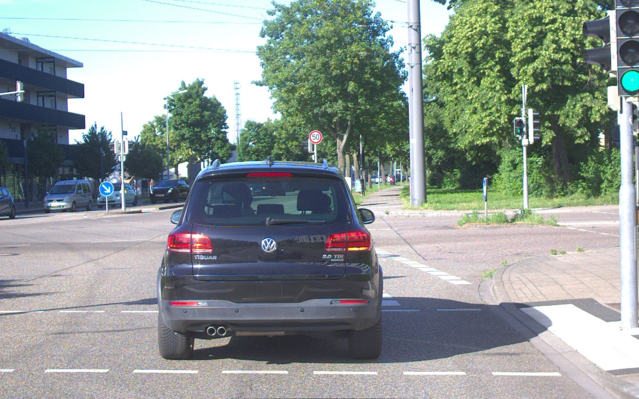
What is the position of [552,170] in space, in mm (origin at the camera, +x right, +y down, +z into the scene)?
(9349, -980, 45329)

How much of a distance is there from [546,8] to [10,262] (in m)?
25.2

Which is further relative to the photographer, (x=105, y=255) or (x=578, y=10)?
(x=578, y=10)

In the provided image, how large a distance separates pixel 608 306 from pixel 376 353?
15.1 ft

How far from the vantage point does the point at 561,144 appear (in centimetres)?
4060

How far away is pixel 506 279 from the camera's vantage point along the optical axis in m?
15.4

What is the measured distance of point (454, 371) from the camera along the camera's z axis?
9158 mm

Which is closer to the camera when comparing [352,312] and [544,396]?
[544,396]

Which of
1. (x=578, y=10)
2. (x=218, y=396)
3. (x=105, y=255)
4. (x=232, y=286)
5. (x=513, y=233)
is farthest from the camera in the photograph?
(x=578, y=10)

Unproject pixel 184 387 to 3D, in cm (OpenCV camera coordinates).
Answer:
(-97, 140, 836)

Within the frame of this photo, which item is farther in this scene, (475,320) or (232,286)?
(475,320)

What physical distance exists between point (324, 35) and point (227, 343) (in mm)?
50159

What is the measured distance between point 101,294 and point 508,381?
7.51m

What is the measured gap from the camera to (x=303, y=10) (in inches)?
2380

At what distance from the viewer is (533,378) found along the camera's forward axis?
880cm

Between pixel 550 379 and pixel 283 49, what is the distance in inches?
2074

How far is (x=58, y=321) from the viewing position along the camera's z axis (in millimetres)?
12156

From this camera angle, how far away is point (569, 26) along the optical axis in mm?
39617

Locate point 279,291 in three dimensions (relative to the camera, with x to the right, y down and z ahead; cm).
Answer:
(-29, 72, 860)

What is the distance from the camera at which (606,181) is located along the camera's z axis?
134 feet

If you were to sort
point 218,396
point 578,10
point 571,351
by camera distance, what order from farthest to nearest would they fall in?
point 578,10 > point 571,351 > point 218,396

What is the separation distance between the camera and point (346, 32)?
57.4m

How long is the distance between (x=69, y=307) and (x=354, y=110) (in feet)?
153
